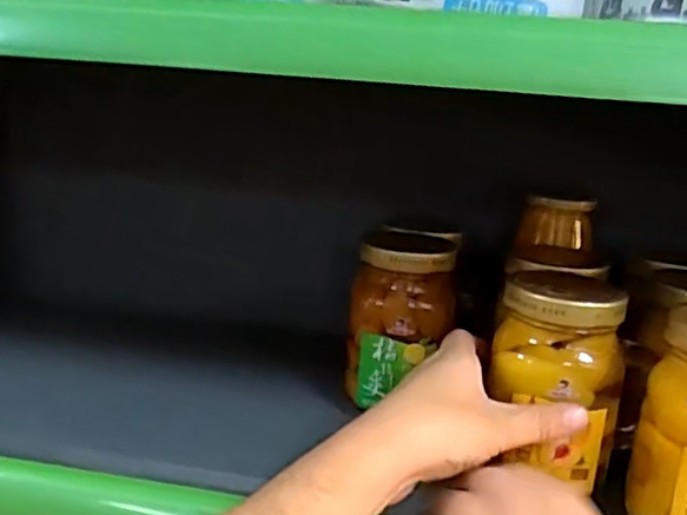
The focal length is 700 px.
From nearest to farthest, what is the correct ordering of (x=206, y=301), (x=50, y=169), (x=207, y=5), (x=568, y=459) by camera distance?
(x=207, y=5) → (x=568, y=459) → (x=50, y=169) → (x=206, y=301)

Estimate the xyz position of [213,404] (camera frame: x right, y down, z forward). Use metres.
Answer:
(-0.172, 0.196, 0.933)

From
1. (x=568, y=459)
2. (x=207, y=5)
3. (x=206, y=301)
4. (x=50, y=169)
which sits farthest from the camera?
(x=206, y=301)

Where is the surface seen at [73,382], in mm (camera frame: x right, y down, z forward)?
(-310, 144, 809)

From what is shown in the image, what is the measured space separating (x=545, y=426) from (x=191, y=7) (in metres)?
0.289

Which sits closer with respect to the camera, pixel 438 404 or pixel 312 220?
pixel 438 404

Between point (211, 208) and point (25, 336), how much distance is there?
0.264 m

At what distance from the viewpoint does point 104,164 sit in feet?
2.595

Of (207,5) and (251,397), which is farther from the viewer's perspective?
(251,397)

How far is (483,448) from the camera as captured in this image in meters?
0.365

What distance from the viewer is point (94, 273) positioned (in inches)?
32.06

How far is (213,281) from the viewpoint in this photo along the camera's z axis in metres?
0.910

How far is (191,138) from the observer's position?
2.799 feet

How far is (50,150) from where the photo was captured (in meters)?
0.744

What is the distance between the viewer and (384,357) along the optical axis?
50.0 centimetres

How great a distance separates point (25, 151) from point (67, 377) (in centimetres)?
25.9

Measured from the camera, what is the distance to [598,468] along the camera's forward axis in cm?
42.1

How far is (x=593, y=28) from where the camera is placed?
0.333m

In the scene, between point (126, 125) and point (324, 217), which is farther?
point (324, 217)

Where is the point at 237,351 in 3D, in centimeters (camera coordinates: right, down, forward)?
(-14.1, 12.5, 93.5)

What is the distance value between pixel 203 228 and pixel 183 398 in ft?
0.728

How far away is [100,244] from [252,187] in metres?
0.205

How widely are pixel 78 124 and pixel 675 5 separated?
61.5 centimetres
